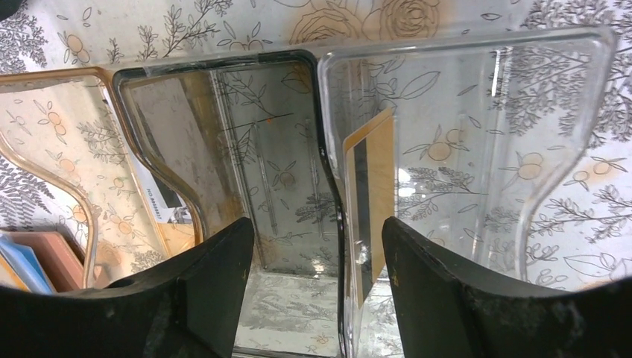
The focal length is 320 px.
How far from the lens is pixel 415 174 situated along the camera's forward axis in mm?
180

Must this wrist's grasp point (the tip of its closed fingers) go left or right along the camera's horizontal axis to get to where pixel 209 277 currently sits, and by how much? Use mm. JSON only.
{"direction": "left", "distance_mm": 30}

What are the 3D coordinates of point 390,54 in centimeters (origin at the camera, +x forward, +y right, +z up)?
(15.5, 3.5, 6.1)

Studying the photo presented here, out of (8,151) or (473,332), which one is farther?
(8,151)

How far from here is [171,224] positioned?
0.779 ft

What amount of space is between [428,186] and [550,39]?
8.6 cm

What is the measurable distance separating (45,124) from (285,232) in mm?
186

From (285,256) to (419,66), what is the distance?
0.150 m

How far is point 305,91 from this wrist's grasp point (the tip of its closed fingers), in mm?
71

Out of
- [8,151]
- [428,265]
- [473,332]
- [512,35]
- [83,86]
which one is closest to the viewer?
[473,332]

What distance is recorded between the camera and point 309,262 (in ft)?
0.743

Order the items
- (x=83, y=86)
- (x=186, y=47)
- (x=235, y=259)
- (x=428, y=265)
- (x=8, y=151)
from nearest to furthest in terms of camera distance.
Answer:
(x=428, y=265) < (x=235, y=259) < (x=186, y=47) < (x=83, y=86) < (x=8, y=151)

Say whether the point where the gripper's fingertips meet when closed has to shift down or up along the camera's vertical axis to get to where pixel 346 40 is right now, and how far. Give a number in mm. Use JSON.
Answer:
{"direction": "up", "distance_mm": 88}

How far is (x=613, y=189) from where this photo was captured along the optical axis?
6.30 inches

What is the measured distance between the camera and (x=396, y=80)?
0.524 feet

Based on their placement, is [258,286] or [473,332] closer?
[473,332]

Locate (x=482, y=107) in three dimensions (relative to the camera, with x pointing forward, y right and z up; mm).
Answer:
(157, 80, 37)

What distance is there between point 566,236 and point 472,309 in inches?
6.24

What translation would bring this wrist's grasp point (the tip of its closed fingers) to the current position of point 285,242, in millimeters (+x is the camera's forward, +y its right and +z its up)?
(73, -22, -23)

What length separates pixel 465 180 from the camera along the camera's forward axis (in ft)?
0.575

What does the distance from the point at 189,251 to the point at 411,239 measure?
72 mm

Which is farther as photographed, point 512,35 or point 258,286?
point 258,286

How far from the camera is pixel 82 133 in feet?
0.723

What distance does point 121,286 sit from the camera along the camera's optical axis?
0.069 metres

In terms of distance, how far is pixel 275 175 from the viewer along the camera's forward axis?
200mm

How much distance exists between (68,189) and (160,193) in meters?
0.087

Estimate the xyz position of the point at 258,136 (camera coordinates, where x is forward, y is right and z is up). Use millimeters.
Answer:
(190, -36, 27)
